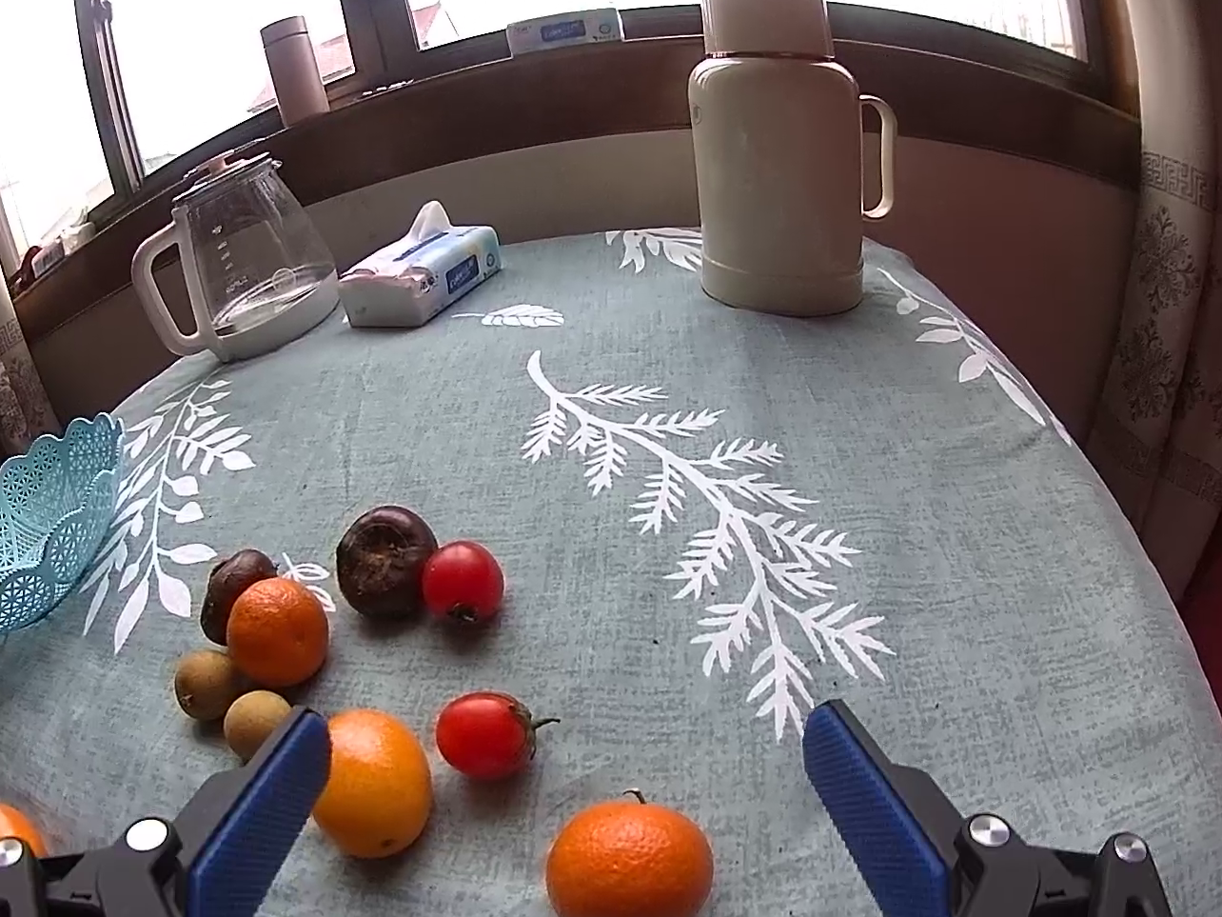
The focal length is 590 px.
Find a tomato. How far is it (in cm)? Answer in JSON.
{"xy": [463, 576], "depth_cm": 19.8}
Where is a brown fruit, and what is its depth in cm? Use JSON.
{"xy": [246, 568], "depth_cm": 20.5}
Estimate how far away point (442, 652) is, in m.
0.203
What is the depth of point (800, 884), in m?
0.123
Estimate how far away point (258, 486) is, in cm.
30.9
